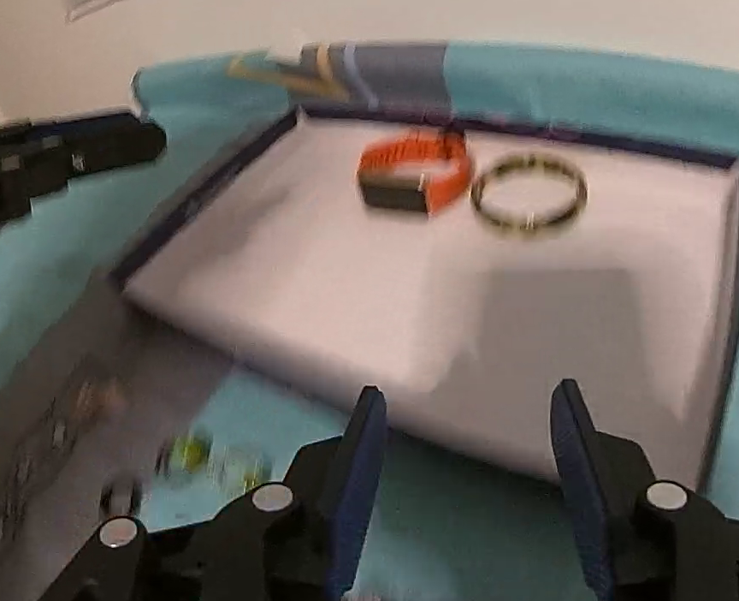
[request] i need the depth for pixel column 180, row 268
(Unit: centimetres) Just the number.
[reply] 30.5
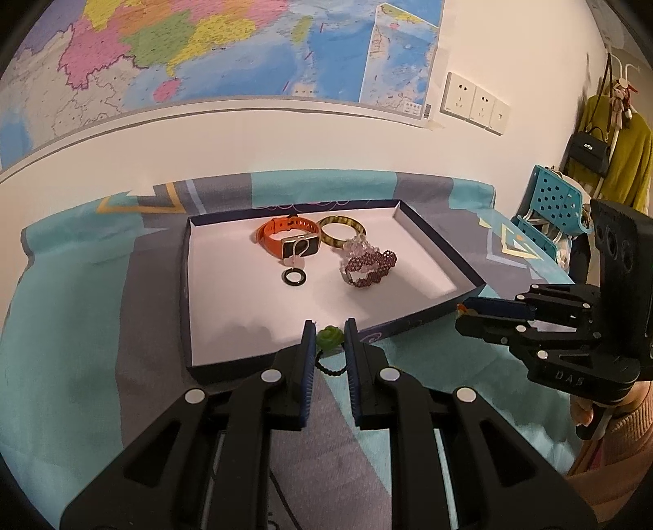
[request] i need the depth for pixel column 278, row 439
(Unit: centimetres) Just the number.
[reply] 13.6
